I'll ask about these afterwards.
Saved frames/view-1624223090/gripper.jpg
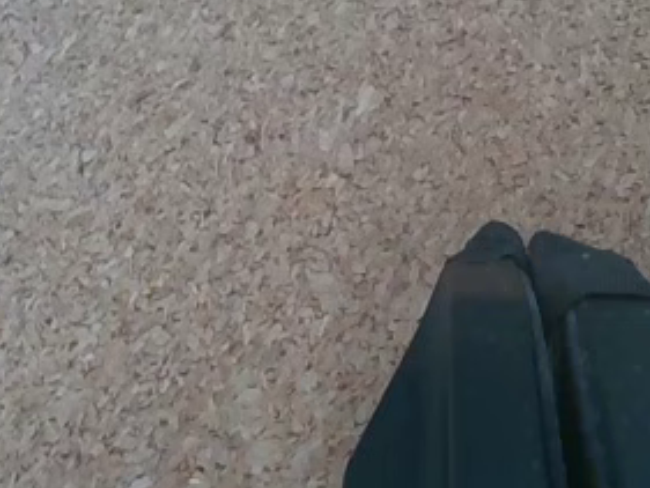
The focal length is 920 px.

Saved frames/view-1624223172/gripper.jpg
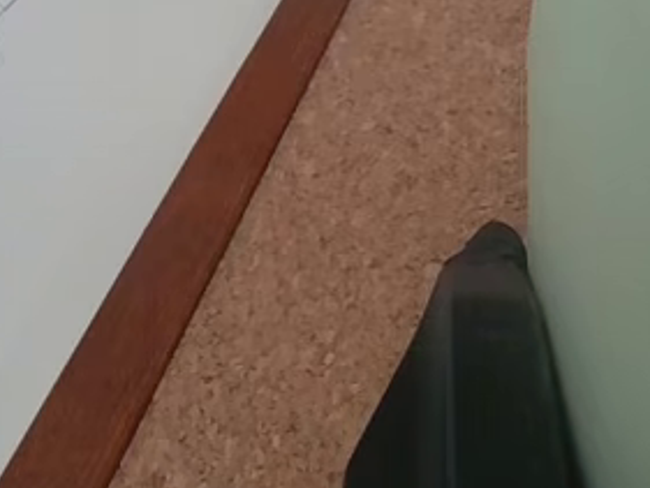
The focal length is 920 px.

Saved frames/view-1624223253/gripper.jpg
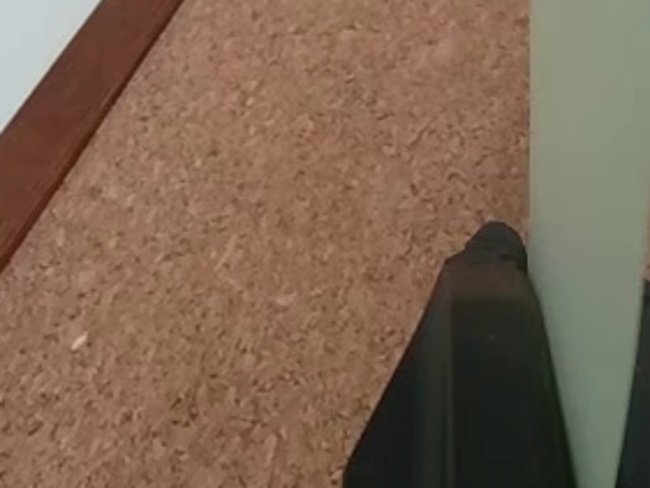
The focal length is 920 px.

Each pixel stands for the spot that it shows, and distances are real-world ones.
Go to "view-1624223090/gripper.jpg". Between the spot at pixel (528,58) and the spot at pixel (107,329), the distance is 6.6 centimetres.
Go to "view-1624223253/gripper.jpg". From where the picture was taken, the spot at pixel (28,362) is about 15.4 centimetres away.
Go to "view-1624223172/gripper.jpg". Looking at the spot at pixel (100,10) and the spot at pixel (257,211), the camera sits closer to the spot at pixel (257,211).
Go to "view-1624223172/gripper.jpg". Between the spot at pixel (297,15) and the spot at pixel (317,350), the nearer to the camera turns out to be the spot at pixel (317,350).
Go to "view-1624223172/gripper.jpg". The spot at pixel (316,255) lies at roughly 17.6 centimetres from the camera.
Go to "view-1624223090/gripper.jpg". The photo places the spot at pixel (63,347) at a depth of 11.9 centimetres.
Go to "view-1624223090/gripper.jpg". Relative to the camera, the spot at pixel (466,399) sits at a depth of 7.0 centimetres.
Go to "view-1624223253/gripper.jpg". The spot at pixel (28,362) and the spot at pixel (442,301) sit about 9.5 centimetres from each other.
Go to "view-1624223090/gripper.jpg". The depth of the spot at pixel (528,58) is 12.5 centimetres.
